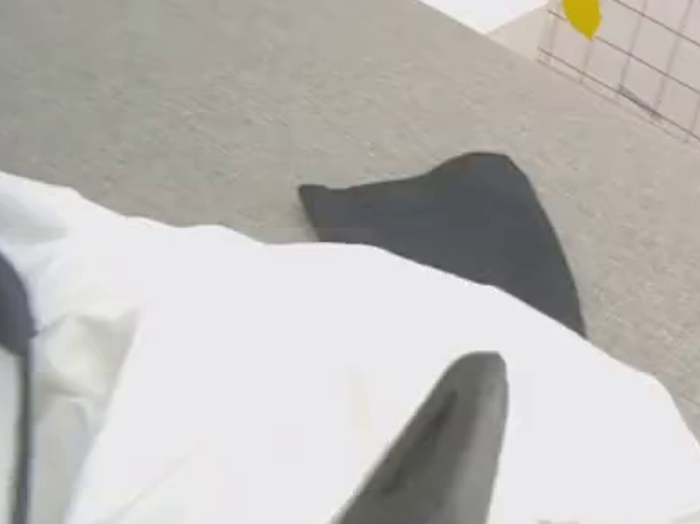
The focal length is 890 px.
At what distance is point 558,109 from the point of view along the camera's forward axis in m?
0.46

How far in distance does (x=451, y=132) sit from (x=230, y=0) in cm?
13.7

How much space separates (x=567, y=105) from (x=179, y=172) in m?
0.20

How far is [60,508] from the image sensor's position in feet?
0.87

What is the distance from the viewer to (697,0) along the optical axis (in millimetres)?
901

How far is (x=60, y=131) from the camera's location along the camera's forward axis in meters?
0.39

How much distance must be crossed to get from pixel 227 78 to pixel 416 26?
12.0cm

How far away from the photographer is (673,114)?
977 millimetres

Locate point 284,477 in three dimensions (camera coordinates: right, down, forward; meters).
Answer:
(-0.016, 0.057, 0.250)

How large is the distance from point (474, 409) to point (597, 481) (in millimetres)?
165

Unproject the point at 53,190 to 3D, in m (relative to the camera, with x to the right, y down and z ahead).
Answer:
(-0.090, -0.022, 0.329)

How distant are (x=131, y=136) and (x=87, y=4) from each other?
4.10 inches

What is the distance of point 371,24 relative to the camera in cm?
49.2

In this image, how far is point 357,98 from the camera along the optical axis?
16.97 inches

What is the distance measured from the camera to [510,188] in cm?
37.8

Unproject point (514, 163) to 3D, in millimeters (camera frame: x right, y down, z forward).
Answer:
(70, -44, 395)

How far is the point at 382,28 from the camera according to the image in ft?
1.61
